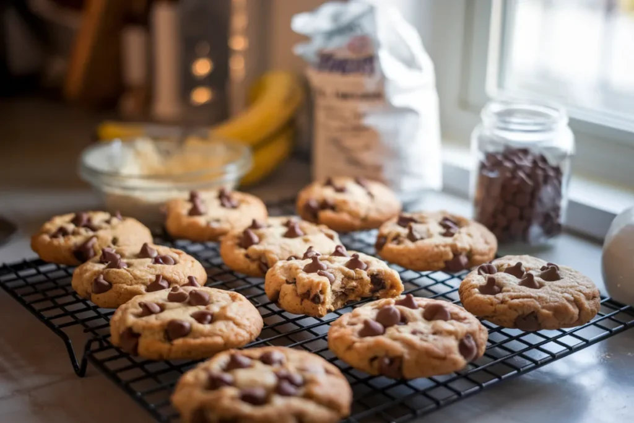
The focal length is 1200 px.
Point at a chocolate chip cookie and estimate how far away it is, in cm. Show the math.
Position in the image: (407, 338)
Endpoints: (327, 338), (487, 337)
Span in pixels = √((487 − 327)² + (338 − 337)²) = 160 px
Physical span ≈ 9.7 cm
Distance = focal length × physical span / span in pixels = 1200 × 9.7 / 160 = 72.8 cm
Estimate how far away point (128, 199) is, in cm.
96.4
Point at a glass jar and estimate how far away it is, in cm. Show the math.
Position in the image: (522, 170)
Endpoints: (522, 246), (523, 101)
Span in pixels = √((523 − 522)² + (246 − 101)²) = 145 px
Physical span ≈ 11.2 cm
Distance = focal length × physical span / span in pixels = 1200 × 11.2 / 145 = 92.7 cm
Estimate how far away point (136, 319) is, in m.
0.743
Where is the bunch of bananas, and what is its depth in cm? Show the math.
Position in the image: (247, 125)
Endpoints: (99, 138), (293, 117)
Span in pixels = √((293 − 99)² + (138 − 117)²) = 195 px
Physical span ≈ 17.7 cm
Distance = focal length × physical span / span in pixels = 1200 × 17.7 / 195 = 108.9 cm
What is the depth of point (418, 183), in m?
1.012
